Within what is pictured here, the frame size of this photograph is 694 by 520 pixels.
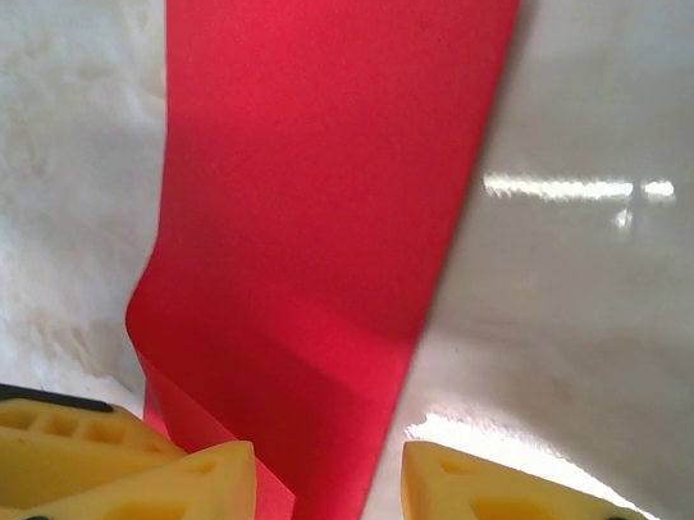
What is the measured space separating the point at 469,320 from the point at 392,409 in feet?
0.100

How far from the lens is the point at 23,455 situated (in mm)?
115

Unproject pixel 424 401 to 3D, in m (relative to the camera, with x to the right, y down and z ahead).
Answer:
(0.017, 0.032, 0.113)

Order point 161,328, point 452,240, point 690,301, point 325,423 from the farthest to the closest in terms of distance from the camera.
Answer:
1. point 161,328
2. point 325,423
3. point 452,240
4. point 690,301

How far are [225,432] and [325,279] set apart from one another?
0.224ft

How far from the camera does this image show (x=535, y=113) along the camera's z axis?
90 millimetres

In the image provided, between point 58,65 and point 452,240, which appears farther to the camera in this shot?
point 58,65

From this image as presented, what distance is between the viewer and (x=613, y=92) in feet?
0.271

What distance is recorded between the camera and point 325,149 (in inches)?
4.57

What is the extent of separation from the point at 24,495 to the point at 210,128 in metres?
0.102

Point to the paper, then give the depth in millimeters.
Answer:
(327, 179), 117 millimeters

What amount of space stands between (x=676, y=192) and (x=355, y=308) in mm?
67

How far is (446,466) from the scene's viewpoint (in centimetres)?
7.9

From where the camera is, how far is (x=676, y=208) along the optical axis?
0.080m

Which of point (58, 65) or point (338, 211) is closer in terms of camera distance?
point (338, 211)

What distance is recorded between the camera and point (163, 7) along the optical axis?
139 mm

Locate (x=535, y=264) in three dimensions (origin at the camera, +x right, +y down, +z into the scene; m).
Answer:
(0.035, 0.001, 0.094)

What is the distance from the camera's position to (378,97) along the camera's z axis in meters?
0.106
